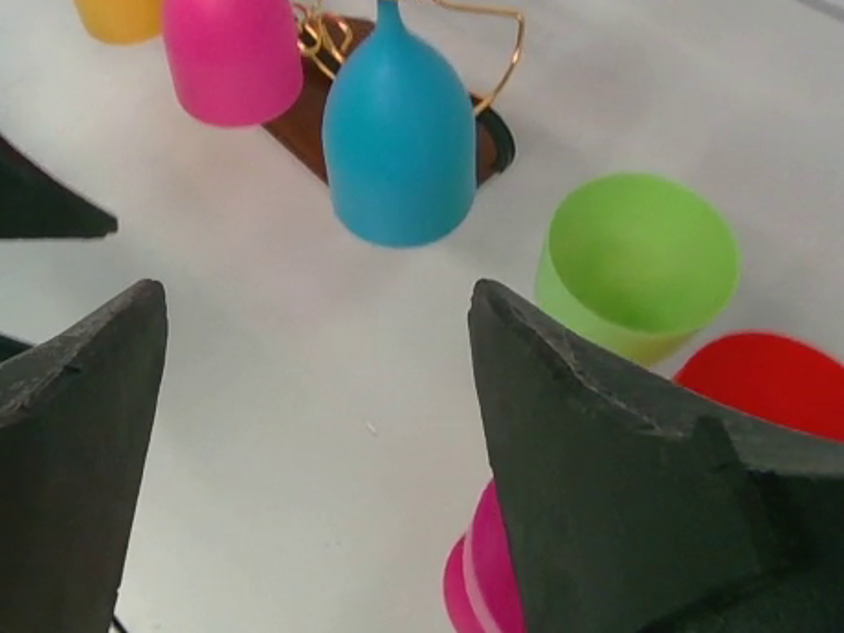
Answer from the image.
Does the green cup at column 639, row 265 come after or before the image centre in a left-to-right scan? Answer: after
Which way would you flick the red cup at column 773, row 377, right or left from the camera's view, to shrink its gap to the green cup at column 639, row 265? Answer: left
